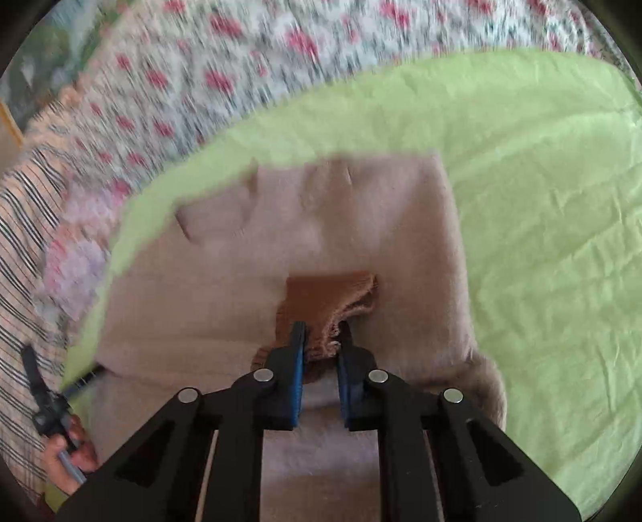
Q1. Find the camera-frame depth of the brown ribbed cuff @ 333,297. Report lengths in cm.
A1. About 14.3 cm.

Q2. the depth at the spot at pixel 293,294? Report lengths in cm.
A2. About 16.6 cm.

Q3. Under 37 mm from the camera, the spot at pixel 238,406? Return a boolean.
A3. False

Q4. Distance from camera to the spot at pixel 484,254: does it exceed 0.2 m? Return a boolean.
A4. False

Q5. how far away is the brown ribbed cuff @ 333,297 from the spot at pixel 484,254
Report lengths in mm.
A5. About 100 mm.

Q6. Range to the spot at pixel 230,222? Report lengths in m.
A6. About 0.271 m.

